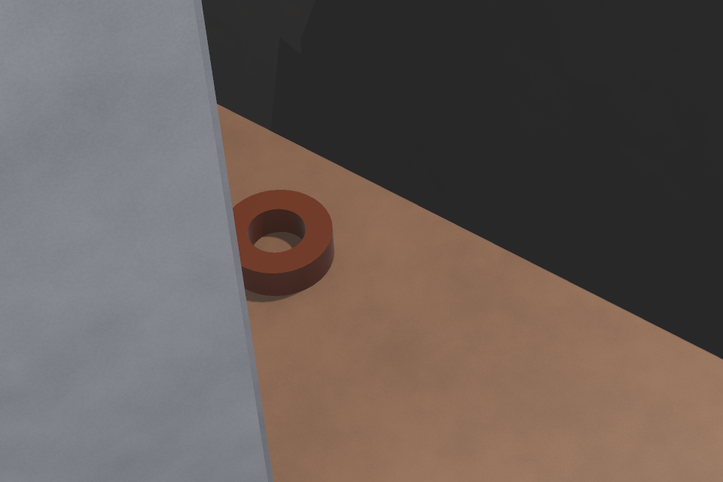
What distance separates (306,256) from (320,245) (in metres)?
0.01

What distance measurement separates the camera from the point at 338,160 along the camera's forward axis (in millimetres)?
1490

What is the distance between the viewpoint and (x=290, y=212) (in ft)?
2.71

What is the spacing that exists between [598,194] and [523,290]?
0.49 meters

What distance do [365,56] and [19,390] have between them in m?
0.93

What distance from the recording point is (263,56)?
1.45 meters

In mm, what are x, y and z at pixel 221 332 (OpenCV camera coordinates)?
(-45, 29, 481)

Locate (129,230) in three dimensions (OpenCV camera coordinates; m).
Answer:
(-0.067, -0.003, 0.432)

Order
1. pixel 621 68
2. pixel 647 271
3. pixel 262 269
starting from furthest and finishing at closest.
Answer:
pixel 647 271 → pixel 621 68 → pixel 262 269

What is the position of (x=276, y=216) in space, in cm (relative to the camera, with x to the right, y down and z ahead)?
(-4.7, -1.4, 83.2)

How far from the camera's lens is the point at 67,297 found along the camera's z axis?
44.1cm

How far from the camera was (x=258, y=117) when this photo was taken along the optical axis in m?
1.53

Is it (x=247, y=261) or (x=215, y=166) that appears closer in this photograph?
(x=215, y=166)

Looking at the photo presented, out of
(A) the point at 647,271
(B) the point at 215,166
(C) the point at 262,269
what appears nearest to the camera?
(B) the point at 215,166

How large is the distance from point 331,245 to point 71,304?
0.38 metres

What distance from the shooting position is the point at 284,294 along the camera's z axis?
810 millimetres

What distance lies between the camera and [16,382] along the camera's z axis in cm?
45.9

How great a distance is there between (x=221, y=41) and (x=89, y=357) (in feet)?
3.44

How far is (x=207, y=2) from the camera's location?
1.46 m

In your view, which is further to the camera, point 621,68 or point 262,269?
point 621,68

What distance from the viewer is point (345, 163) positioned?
1.49 m

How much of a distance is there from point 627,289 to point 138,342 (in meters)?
0.92
